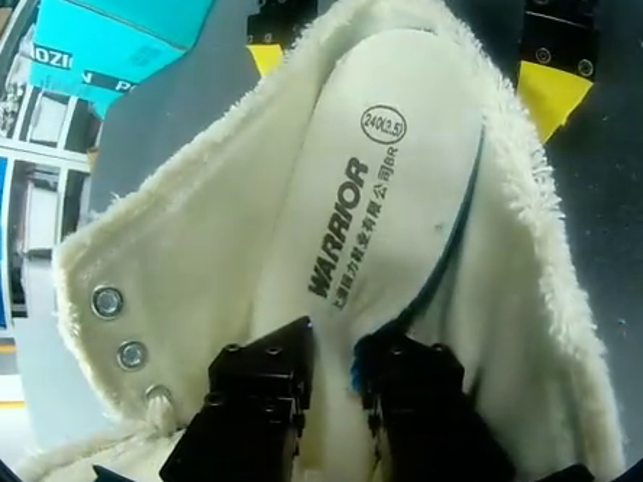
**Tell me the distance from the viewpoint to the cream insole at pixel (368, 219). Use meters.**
0.091m, roughly.

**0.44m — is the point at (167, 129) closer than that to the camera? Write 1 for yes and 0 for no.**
1

